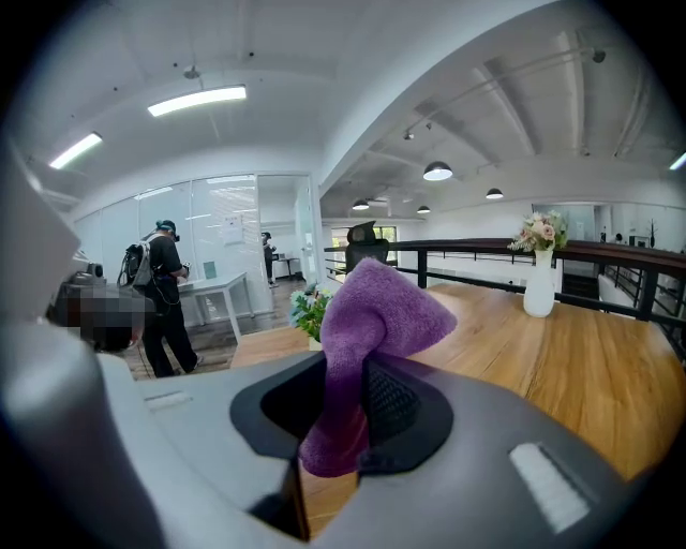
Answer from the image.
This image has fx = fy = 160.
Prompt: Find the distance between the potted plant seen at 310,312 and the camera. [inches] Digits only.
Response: 11.5

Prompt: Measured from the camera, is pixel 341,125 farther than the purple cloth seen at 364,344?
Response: Yes.

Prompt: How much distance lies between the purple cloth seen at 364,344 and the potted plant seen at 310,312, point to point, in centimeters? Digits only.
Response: 21.6

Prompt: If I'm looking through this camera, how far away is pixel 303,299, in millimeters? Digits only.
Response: 314

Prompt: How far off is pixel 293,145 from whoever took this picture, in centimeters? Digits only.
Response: 246.3

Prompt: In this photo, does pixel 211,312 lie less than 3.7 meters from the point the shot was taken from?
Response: Yes.

